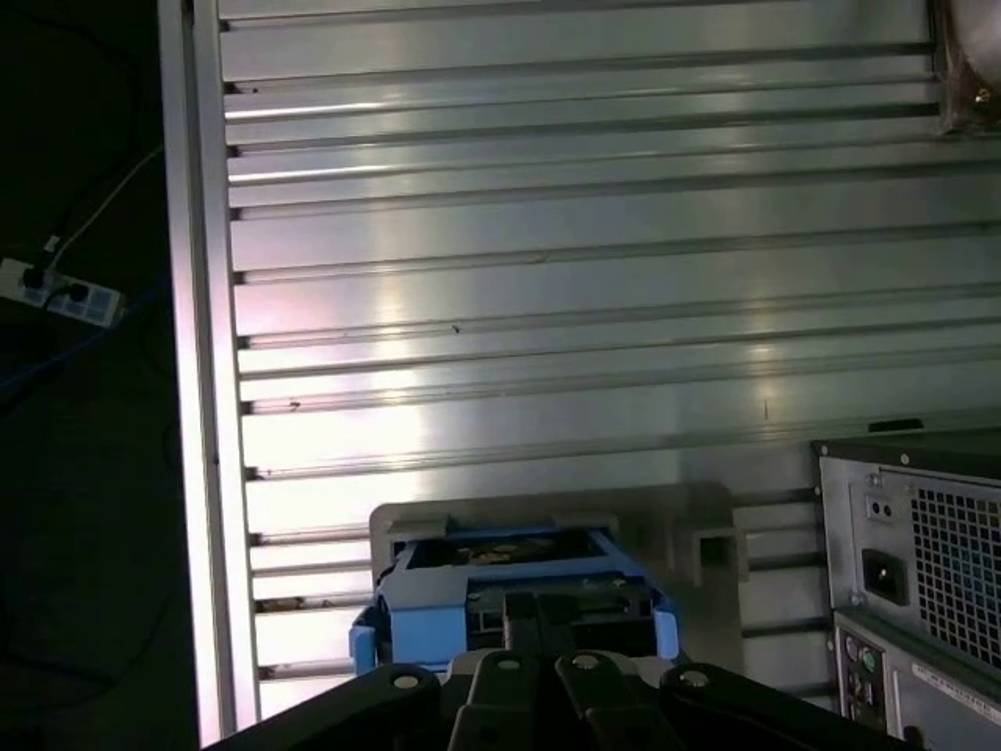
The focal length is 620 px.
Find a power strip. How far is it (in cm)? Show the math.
Pixel: (102, 305)
Endpoints: (53, 313), (65, 276)
Size in pixels = √((65 - 53)² + (313 - 276)²) = 39 px
Real size ≈ 7.5 cm
Distance from the camera = focal length · real size / size in pixels = 620 · 7.5 / 39 = 119.2 cm
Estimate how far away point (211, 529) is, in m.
0.373
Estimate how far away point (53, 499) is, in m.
1.173
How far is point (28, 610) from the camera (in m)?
1.164
